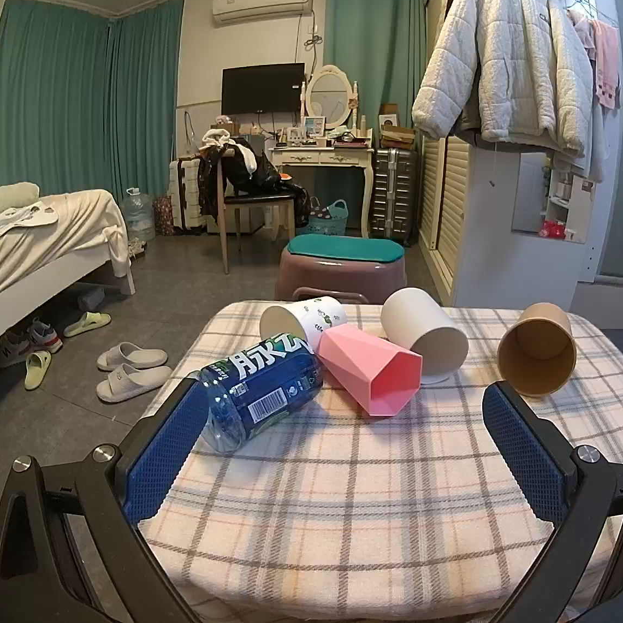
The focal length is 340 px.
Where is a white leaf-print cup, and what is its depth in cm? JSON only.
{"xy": [302, 320], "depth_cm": 33.0}
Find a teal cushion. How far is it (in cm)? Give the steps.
Pixel: (346, 248)
Edges: (289, 243), (403, 252)
Apparent size = √((403 - 289)² + (252 - 243)²) = 114 px
Physical size ≈ 30.6 cm
Distance = focal length × physical size / apparent size = 340 × 30.6 / 114 = 91.3 cm
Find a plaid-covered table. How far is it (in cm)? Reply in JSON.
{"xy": [385, 486], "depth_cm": 22.2}
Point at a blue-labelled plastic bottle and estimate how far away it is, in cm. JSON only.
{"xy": [259, 394], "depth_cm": 24.2}
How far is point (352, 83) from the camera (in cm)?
235.1
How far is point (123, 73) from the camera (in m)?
2.451
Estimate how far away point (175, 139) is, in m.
2.730
